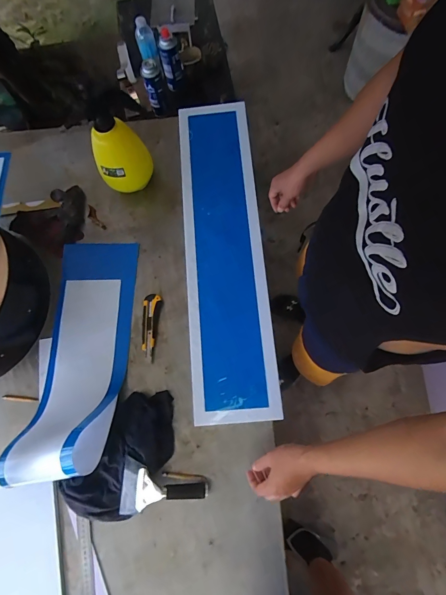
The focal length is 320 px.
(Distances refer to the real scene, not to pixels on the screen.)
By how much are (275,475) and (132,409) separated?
337 mm

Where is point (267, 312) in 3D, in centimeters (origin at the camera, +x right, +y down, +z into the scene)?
(11.0, 3.8, 80.7)

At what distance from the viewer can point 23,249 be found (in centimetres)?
82.1

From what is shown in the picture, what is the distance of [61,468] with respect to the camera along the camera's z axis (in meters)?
0.614

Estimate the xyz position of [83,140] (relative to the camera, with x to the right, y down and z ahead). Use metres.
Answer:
(-0.438, -0.492, 1.012)

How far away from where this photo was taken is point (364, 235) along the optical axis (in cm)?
35.4

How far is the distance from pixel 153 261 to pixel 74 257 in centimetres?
21.2

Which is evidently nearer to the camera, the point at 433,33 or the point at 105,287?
the point at 433,33

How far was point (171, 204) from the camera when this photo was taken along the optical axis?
933 millimetres

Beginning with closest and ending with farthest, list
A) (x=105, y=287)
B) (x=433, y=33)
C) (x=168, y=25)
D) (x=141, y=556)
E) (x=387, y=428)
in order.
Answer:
1. (x=433, y=33)
2. (x=387, y=428)
3. (x=141, y=556)
4. (x=105, y=287)
5. (x=168, y=25)

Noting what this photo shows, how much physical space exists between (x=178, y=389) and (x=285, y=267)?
0.993 metres

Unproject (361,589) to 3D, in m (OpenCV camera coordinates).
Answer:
(0.518, 1.090, 1.206)

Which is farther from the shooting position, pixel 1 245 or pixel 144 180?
pixel 144 180

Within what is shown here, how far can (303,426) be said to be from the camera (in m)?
1.359

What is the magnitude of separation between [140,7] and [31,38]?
82.6 centimetres

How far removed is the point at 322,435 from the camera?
1.345 m

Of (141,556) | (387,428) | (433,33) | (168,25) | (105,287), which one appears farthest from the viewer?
(168,25)

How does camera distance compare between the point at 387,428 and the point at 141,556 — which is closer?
the point at 387,428

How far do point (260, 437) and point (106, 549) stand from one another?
39.1 centimetres

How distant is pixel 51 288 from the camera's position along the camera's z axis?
0.825 m

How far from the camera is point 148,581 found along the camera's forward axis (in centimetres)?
65.2

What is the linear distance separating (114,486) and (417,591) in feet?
4.204

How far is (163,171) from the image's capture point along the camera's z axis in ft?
3.141
